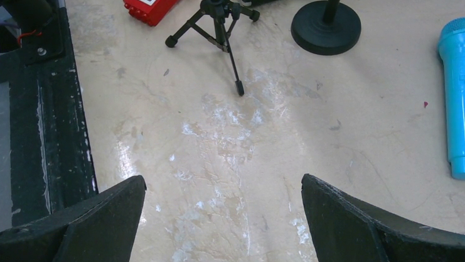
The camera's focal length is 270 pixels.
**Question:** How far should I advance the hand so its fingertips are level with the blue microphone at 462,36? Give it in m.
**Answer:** ~0.280 m

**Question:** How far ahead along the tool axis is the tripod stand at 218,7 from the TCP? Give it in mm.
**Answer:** ~298 mm

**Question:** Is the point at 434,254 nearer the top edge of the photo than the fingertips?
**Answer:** no

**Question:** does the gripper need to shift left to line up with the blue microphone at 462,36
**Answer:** no

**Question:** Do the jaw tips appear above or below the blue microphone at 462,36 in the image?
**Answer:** below

